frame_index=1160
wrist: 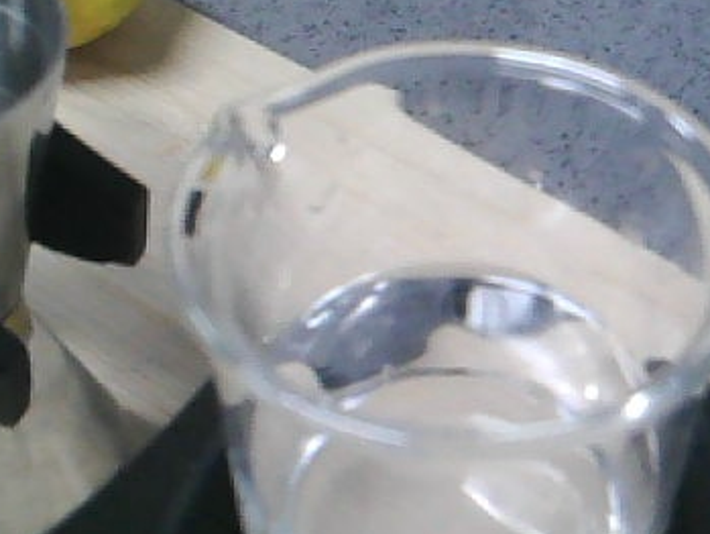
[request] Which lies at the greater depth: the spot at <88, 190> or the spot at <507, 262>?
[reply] spot at <88, 190>
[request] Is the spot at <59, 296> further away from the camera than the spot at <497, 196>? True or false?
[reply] true
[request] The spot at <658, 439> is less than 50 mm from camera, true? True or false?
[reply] false
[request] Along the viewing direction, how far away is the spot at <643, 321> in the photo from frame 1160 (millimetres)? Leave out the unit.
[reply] 105
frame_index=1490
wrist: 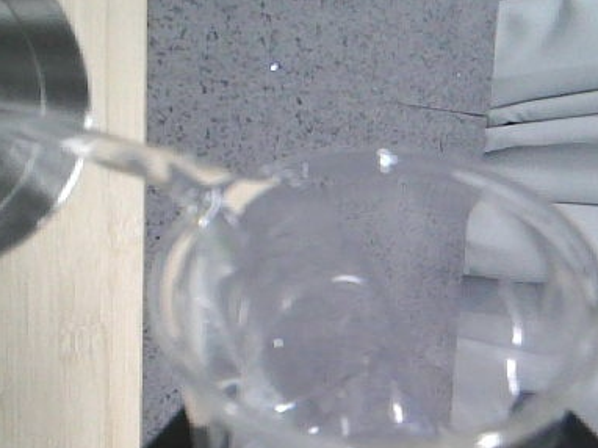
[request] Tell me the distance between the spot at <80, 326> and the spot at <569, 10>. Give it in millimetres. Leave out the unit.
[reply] 389
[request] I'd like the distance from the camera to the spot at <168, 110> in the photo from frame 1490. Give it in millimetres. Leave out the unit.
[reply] 326
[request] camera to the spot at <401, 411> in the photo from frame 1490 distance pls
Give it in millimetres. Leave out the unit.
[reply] 116
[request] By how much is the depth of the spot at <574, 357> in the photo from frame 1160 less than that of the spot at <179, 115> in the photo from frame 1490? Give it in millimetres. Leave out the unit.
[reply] 227
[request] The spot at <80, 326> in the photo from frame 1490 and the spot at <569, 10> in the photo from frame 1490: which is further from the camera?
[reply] spot at <569, 10> in the photo from frame 1490
